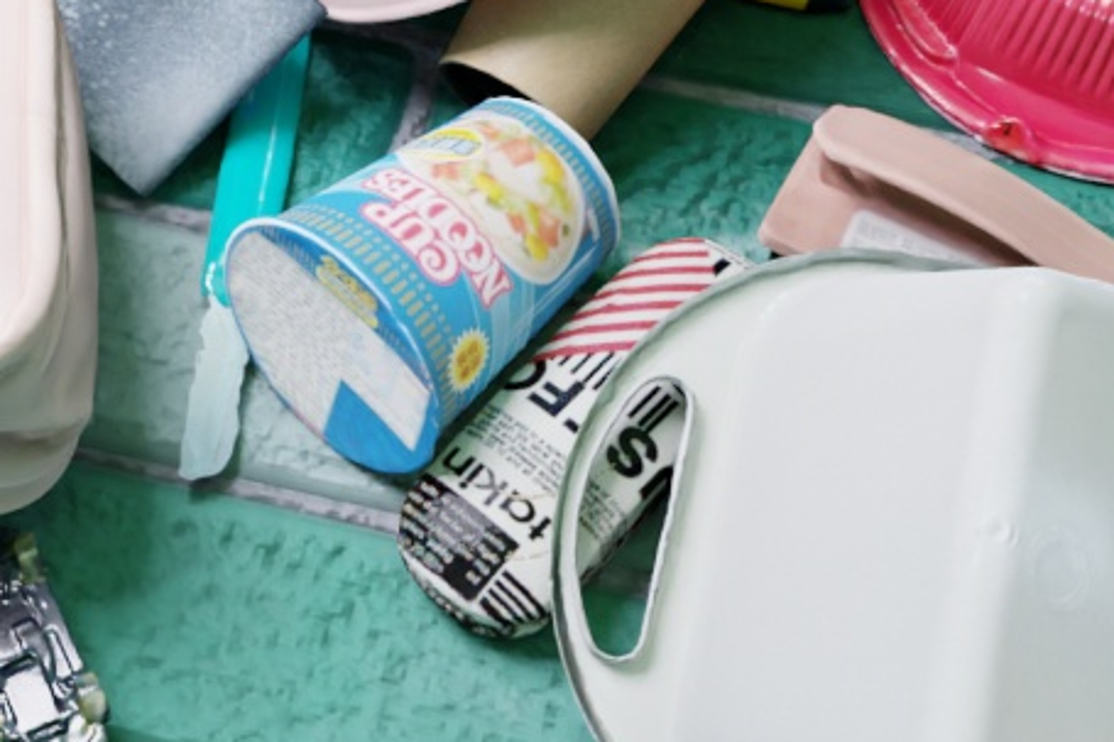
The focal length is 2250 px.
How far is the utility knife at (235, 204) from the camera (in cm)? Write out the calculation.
Edge pixels: (289, 48), (201, 482)
Physical size across the view: about 15.9 cm
Size in the image = sqrt((289 - 201)^2 + (482 - 48)^2) = 443 px
Depth = focal length * physical size / size in the image = 2250 * 15.9 / 443 = 80.8 cm
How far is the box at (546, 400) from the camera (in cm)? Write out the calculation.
Edge pixels: (742, 254), (436, 603)
Physical size across the view: about 15.3 cm
Size in the image = sqrt((742 - 436)^2 + (603 - 254)^2) = 464 px
Depth = focal length * physical size / size in the image = 2250 * 15.3 / 464 = 74.2 cm
